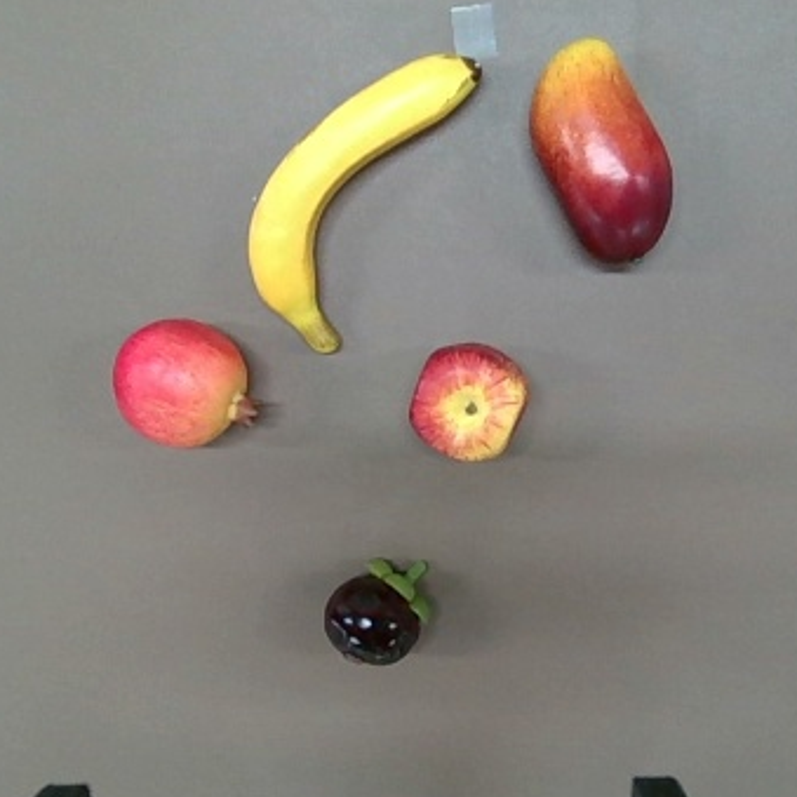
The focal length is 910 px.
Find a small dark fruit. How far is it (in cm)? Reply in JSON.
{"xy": [379, 610], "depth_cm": 56.3}
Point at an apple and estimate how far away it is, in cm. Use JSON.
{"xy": [469, 400], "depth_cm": 51.4}
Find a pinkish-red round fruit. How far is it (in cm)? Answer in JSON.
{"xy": [179, 374], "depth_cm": 51.9}
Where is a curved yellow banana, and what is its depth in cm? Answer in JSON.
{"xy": [410, 99], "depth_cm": 50.0}
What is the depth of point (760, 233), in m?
0.535
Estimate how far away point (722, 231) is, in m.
0.536
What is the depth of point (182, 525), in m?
0.613
